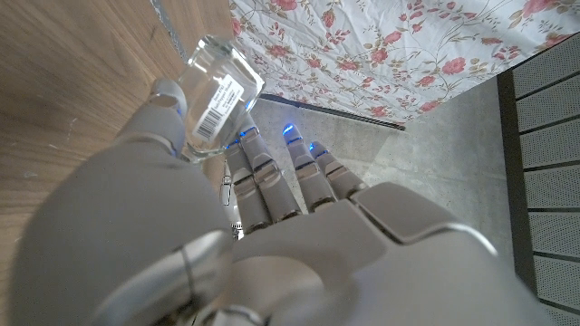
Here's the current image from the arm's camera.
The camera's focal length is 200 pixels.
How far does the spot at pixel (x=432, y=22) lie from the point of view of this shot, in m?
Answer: 0.498 metres.
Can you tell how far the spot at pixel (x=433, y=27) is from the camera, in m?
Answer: 0.510 metres.
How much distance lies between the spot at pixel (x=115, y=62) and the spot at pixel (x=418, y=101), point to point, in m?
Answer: 0.946 metres.
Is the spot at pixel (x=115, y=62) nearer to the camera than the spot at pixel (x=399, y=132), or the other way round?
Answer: The spot at pixel (x=115, y=62).
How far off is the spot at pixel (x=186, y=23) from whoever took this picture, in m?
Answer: 0.325 metres.
